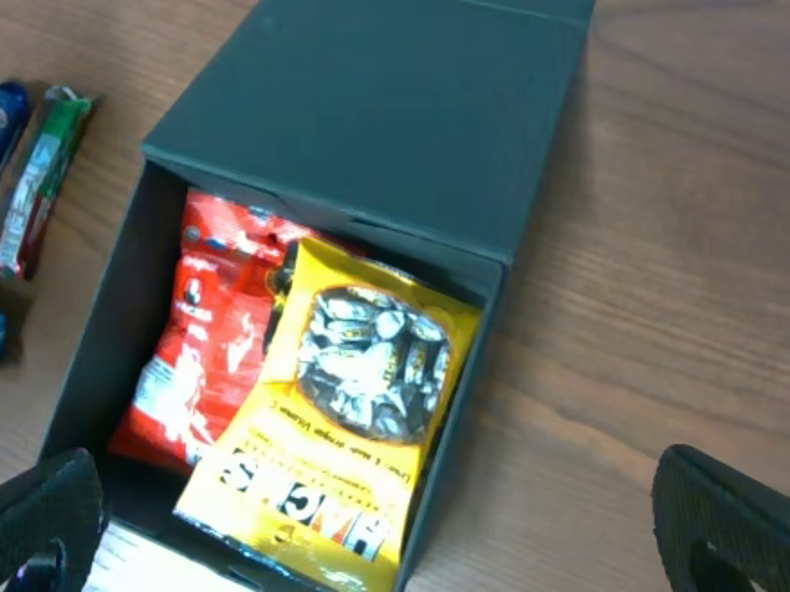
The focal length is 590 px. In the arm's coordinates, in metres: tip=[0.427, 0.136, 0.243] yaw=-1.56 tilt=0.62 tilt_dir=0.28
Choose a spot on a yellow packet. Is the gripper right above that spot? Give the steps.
Yellow packet: pixel (303, 482)
Going straight down, the gripper lands at: (445, 414)
Error right in the picture: about -0.069 m
Error up in the picture: about -0.033 m
Picture right, in the arm's axes = (cos(yaw), sin(yaw)) = (cos(-1.56), sin(-1.56)) = (0.011, -1.000)
Picture up, in the arm's axes = (-sin(yaw), cos(yaw)) = (1.000, 0.011)
Move = error right * picture right + error up * picture up = -0.069 * (0.011, -1.000) + (-0.033) * (1.000, 0.011) = (-0.034, 0.069) m
Goal = tip + move = (0.427, 0.136) + (-0.034, 0.069) = (0.393, 0.205) m
Length of the move = sqrt((-0.034)^2 + 0.069^2) = 0.077 m
Lined up (within 0.02 m)? 0.077 >= 0.02, so no
